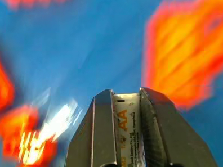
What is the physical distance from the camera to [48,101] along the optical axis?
0.17 m

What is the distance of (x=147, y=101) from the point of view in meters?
0.08

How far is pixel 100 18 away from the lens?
182 millimetres

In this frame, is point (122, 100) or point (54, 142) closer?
point (122, 100)

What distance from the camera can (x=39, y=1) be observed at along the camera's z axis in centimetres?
18.9

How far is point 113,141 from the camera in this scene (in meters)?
0.06

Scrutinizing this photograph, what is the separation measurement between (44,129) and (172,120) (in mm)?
116

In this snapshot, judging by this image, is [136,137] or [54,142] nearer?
[136,137]

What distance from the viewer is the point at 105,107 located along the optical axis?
7.8cm

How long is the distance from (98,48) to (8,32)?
8.3 cm

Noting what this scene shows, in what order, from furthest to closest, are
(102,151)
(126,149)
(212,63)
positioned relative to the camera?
(212,63)
(126,149)
(102,151)

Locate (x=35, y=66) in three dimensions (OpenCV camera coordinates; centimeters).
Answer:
(-6.4, -1.5, 18.1)

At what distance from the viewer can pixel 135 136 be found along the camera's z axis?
0.299ft

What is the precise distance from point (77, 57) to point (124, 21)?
4.7 centimetres

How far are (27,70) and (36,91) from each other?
2.2 centimetres

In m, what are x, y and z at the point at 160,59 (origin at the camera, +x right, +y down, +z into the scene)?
(0.034, -0.017, 0.158)

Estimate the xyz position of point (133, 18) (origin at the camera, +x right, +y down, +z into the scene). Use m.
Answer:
(0.017, -0.051, 0.175)

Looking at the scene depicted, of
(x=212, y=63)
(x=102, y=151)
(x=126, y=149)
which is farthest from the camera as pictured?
(x=212, y=63)

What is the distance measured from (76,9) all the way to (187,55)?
3.87 inches

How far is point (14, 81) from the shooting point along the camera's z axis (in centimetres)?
17.7

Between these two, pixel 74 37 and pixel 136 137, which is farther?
pixel 74 37

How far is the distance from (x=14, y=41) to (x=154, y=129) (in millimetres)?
159

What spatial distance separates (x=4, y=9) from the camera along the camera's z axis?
0.629 feet
